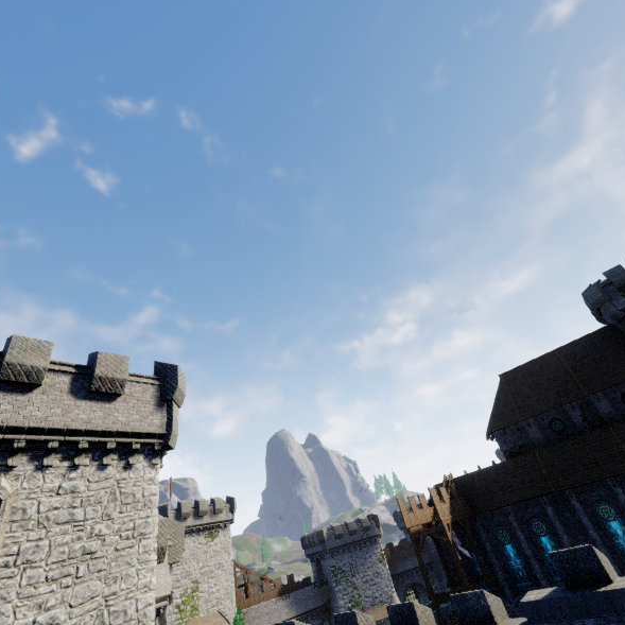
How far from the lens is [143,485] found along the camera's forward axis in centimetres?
1460

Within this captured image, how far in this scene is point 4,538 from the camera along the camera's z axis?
1098 cm

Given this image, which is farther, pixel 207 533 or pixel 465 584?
pixel 207 533

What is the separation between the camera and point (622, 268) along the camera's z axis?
99.5 ft

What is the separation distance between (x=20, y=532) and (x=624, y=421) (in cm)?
3806

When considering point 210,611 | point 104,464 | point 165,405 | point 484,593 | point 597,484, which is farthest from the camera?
point 210,611

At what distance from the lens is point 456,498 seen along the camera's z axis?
30.2m

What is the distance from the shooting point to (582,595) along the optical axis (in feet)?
33.7

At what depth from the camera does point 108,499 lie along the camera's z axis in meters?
13.5

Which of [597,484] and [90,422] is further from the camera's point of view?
[597,484]

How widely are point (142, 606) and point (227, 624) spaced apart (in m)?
41.5

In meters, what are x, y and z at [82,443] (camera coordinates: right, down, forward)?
(-9.02, 5.10, 13.51)

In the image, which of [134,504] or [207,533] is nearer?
[134,504]

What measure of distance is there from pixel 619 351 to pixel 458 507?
20.1 metres

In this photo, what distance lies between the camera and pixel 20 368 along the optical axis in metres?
12.9

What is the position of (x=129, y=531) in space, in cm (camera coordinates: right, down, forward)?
(-707, 845, 1343)

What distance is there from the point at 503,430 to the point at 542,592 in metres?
24.9

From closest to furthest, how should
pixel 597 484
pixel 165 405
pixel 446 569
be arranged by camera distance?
pixel 165 405, pixel 597 484, pixel 446 569

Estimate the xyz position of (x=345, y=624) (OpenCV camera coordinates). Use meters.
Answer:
(1.45, 13.78, 15.37)

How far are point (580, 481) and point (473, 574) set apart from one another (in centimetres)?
1229

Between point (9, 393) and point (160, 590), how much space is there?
41.3ft

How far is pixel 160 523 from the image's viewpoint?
692 inches

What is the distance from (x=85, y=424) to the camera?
13.9m
